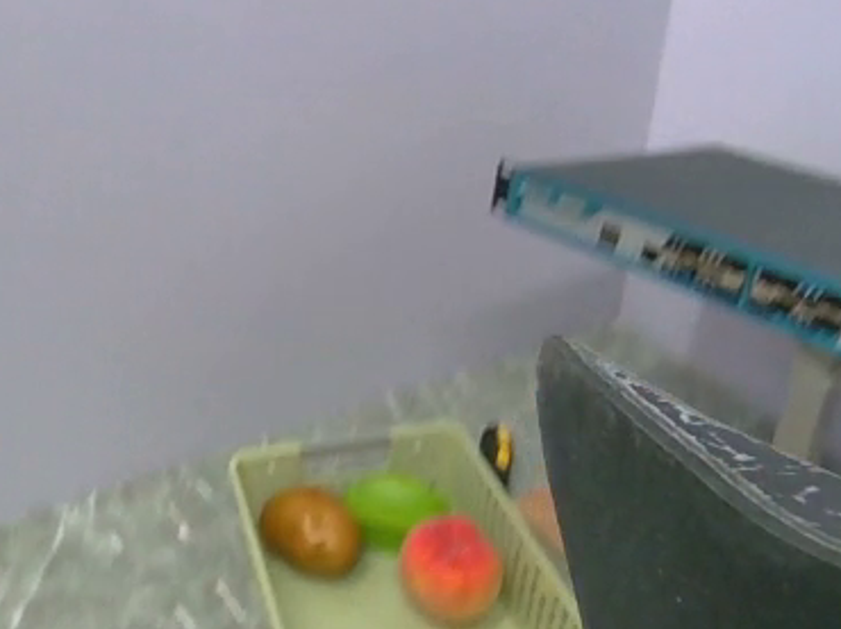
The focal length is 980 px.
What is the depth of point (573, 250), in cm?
112.8
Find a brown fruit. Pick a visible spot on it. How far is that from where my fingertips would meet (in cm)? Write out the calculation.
Where the fingertips would meet: pixel (250, 355), depth ≈ 14.9 cm
Brown fruit: pixel (310, 530), depth ≈ 79.3 cm
Ahead = object depth − fingertip depth = 79.3 − 14.9 = 64.4 cm
Right of the fingertips ≈ 2.2 cm
Down from the fingertips ≈ 21.7 cm
Distance = √(ahead² + right² + down²) = √(64.4² + 2.2² + 21.7²) = 68.0 cm
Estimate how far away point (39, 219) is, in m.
0.792
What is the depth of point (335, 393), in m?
1.029
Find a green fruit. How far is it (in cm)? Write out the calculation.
Pixel: (396, 500)
Edge pixels: (361, 526), (424, 481)
Size in the image = √((424 − 361)² + (526 − 481)²) = 77 px
Physical size ≈ 6.5 cm
Depth = focal length × physical size ÷ size in the image = 980 × 6.5 ÷ 77 = 82.7 cm
